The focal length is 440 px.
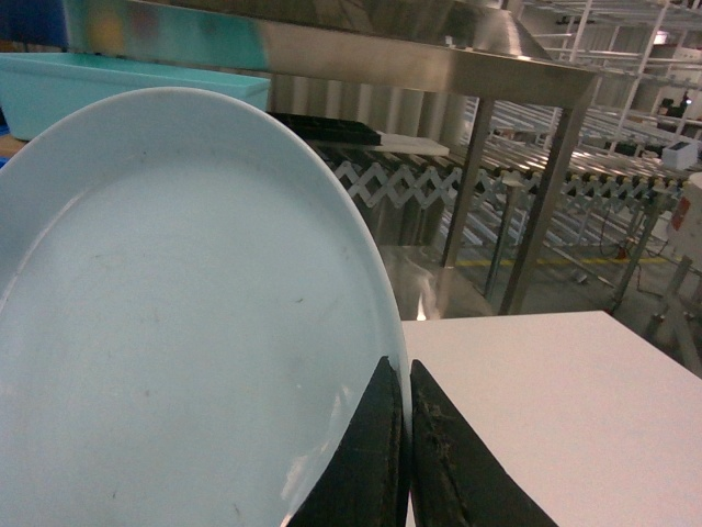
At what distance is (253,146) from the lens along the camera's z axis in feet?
0.41

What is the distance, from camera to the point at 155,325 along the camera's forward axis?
0.14 m

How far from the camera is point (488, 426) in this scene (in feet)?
1.67

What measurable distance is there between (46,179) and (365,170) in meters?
1.51

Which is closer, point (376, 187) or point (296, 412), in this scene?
point (296, 412)

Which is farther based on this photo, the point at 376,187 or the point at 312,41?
the point at 376,187

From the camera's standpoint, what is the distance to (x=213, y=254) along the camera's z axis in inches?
5.26

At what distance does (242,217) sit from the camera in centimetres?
13.1

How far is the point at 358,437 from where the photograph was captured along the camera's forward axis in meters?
0.07

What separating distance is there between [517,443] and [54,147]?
0.50m

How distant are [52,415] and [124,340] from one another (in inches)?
1.31

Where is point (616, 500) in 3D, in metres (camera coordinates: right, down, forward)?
(0.262, 0.227, 0.438)

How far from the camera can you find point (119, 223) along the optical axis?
5.77 inches

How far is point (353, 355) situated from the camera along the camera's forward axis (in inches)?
4.29

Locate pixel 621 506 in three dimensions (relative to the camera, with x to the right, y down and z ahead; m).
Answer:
(0.262, 0.230, 0.432)

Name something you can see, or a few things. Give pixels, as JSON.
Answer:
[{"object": "blue tray", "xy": [132, 79]}, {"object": "white table", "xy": [538, 407]}]

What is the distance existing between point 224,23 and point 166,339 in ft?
2.60

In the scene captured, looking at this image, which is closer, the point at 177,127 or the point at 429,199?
the point at 177,127
